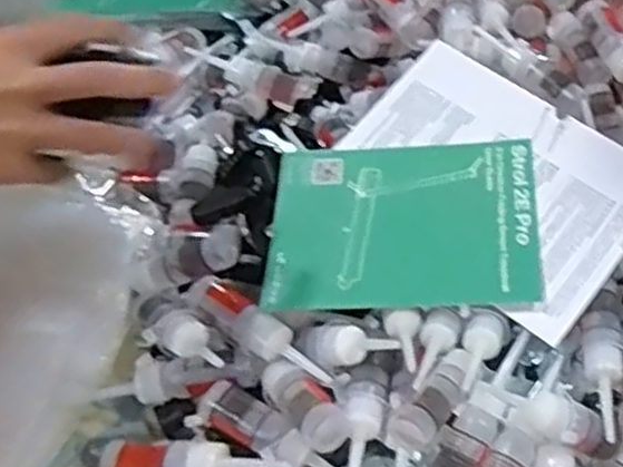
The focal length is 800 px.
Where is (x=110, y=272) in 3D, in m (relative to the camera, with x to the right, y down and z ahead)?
(-0.130, 0.025, 0.597)

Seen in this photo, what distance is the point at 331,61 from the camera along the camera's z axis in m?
0.716

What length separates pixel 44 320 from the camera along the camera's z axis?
59.1 centimetres

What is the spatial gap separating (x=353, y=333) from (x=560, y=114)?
0.692 feet

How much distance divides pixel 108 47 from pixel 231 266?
0.576 feet

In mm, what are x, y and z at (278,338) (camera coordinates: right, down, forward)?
(-17, 64, 516)

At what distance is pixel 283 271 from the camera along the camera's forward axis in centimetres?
53.3

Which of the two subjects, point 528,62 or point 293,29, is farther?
point 293,29

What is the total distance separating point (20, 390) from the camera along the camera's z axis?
1.853ft

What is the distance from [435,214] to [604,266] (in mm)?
119

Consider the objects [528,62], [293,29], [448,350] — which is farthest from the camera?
[293,29]

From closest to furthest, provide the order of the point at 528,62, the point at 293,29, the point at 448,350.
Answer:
the point at 448,350 → the point at 528,62 → the point at 293,29

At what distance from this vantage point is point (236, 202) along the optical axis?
0.609 meters

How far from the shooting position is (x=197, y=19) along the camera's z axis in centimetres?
83.2

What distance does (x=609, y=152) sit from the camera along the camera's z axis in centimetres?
51.6

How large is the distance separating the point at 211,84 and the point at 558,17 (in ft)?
1.073

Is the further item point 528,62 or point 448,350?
point 528,62

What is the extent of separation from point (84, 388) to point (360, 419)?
0.188 metres

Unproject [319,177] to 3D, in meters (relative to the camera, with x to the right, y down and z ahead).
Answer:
(0.008, -0.039, 0.570)

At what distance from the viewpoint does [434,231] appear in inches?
20.86

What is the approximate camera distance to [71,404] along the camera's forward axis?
1.832ft

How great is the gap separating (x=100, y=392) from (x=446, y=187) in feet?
0.843
